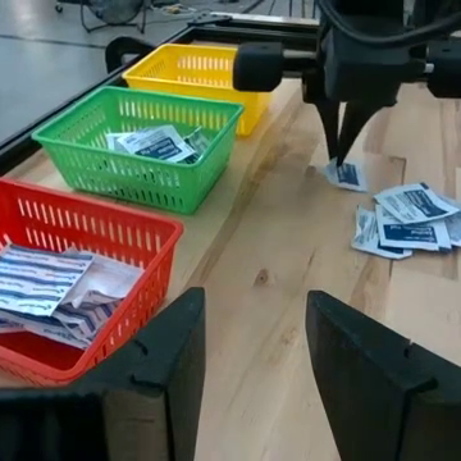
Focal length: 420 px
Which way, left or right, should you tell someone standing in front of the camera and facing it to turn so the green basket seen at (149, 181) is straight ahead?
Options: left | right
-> right
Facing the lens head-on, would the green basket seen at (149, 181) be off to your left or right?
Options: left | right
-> right
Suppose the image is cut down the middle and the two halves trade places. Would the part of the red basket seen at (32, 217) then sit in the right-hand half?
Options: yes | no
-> yes
